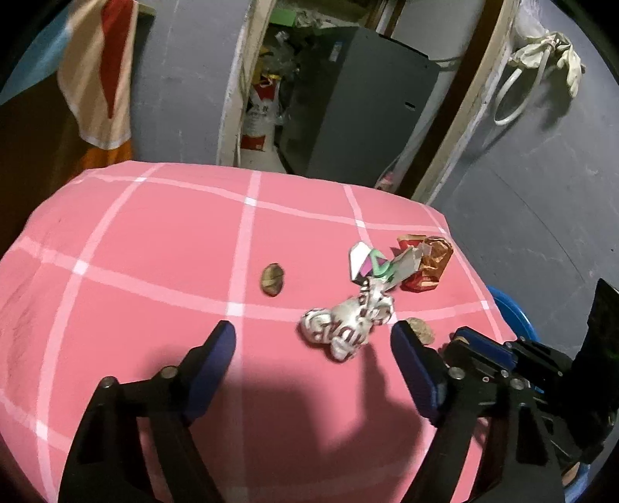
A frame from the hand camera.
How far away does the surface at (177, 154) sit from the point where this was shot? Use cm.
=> Around 47.9 centimeters
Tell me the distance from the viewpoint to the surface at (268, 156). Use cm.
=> Around 134.1 centimeters
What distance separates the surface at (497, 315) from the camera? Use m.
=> Around 0.171 meters
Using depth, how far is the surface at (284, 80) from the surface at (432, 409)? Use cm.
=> Around 158.9 centimeters
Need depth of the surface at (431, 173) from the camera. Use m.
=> Around 0.763 meters
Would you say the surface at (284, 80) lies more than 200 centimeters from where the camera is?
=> No
